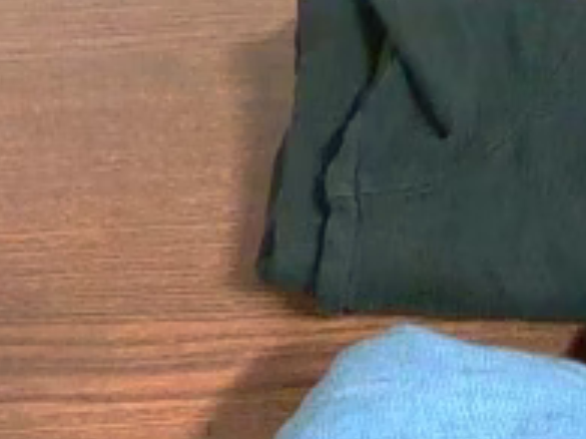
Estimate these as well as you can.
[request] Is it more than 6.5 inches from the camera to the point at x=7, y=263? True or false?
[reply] true
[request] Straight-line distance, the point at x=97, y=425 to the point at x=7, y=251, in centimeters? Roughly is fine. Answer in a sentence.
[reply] The point at x=7, y=251 lies at a distance from the point at x=97, y=425 of about 8 centimeters.
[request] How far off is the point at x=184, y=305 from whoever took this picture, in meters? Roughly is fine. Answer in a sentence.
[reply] Along the camera's viewing axis, the point at x=184, y=305 is 0.30 meters out.
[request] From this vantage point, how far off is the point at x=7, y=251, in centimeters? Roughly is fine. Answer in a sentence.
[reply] Measured from the camera, the point at x=7, y=251 is 32 centimeters away.
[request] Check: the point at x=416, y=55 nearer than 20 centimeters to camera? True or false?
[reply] false
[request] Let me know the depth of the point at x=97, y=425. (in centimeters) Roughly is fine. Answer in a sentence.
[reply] From the viewpoint of this photo, the point at x=97, y=425 is 27 centimeters away.
